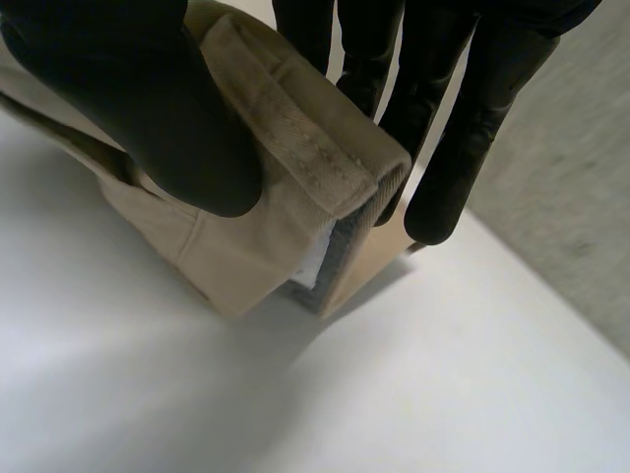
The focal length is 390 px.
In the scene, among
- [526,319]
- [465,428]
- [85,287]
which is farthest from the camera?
[526,319]

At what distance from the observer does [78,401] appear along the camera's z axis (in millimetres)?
164

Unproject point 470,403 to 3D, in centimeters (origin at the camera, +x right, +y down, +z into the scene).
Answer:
(11.4, 12.2, 27.6)

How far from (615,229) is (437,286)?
349 millimetres

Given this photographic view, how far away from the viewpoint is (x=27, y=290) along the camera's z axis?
19.1 centimetres

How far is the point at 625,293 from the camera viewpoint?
54.0 centimetres

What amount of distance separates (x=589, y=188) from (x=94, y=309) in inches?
25.01

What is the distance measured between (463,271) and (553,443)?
7.58 inches

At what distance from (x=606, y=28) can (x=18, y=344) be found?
2.379 ft

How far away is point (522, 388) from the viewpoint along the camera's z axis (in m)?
0.327

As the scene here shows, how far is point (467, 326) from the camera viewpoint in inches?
13.93

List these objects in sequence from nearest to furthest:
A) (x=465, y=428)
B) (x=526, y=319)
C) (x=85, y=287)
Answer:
(x=85, y=287) < (x=465, y=428) < (x=526, y=319)

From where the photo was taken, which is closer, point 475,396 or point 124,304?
point 124,304

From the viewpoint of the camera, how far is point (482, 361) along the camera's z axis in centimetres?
32.5

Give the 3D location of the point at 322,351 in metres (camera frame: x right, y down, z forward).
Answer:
(0.007, 0.074, 0.244)

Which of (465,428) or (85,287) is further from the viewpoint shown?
(465,428)

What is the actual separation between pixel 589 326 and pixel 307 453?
55.4cm

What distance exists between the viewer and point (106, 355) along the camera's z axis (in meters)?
0.183

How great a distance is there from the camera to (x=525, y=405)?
0.311m

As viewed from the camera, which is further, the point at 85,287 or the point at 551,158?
the point at 551,158

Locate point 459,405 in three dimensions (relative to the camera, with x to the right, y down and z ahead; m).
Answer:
(0.103, 0.120, 0.268)

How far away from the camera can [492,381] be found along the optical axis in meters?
0.310

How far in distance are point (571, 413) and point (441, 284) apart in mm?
156
